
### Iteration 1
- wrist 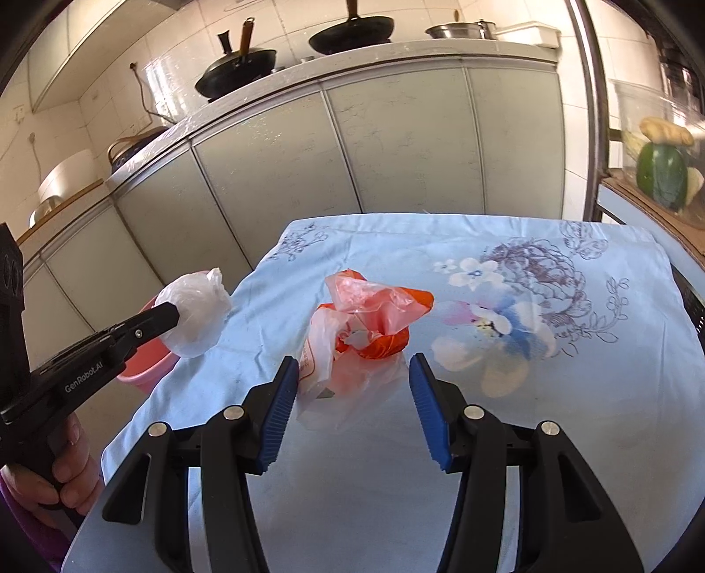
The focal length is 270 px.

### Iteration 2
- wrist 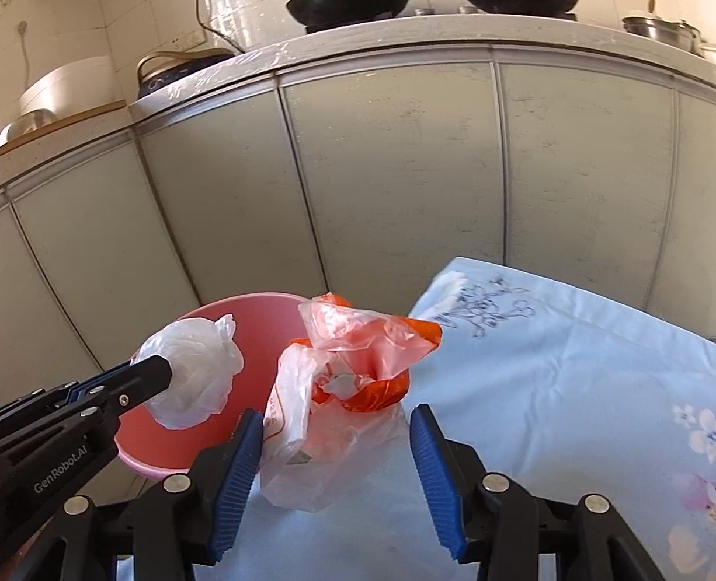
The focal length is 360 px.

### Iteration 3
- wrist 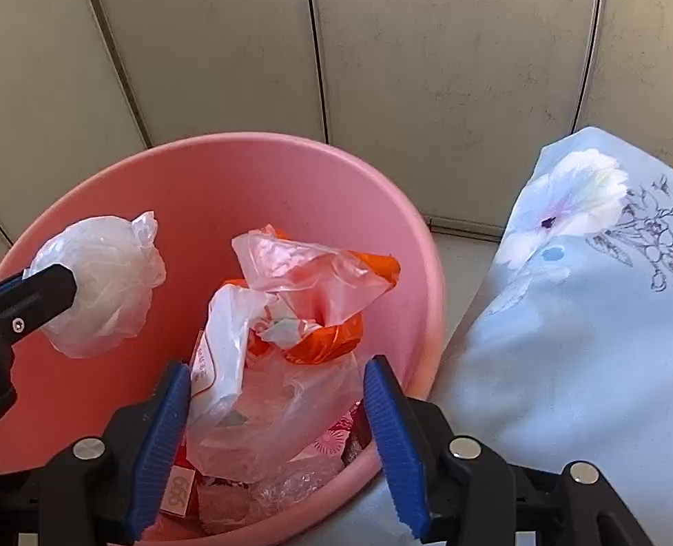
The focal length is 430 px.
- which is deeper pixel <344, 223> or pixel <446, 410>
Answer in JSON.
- {"estimate": "pixel <344, 223>"}
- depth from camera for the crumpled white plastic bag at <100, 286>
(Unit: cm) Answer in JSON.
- {"estimate_cm": 15.3}
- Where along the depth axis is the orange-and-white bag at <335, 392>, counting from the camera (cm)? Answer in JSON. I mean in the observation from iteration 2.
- {"estimate_cm": 10.9}
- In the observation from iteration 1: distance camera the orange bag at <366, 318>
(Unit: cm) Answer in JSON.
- {"estimate_cm": 11.7}
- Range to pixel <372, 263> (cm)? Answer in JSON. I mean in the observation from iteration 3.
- {"estimate_cm": 12.4}
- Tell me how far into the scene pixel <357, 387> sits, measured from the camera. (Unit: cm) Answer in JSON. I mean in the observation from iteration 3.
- {"estimate_cm": 13.0}
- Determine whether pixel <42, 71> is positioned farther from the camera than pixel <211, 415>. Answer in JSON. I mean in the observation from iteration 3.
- {"estimate": true}
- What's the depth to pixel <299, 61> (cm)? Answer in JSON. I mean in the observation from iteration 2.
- {"estimate_cm": 55.1}
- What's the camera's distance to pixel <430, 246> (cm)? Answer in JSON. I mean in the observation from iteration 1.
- {"estimate_cm": 28.7}
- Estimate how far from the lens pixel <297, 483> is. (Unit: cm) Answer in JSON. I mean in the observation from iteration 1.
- {"estimate_cm": 14.0}
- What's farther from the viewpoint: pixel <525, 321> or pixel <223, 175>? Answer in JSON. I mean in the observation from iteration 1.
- {"estimate": "pixel <223, 175>"}
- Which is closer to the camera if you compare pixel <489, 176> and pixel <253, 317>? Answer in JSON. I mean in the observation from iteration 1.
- {"estimate": "pixel <253, 317>"}
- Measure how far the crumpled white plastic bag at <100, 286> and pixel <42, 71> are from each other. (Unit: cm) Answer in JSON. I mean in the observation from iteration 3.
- {"estimate_cm": 56.4}
